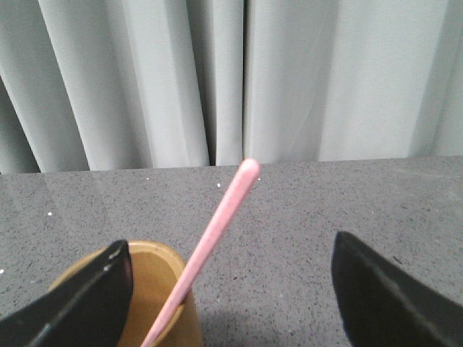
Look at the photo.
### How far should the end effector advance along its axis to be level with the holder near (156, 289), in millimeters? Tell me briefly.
Roughly 96 mm ahead of the tips.

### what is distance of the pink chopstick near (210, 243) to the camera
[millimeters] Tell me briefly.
It's roughly 160 mm from the lens.

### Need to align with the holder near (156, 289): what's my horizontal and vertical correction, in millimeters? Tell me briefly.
You'd go 52 mm to the left and 90 mm down.

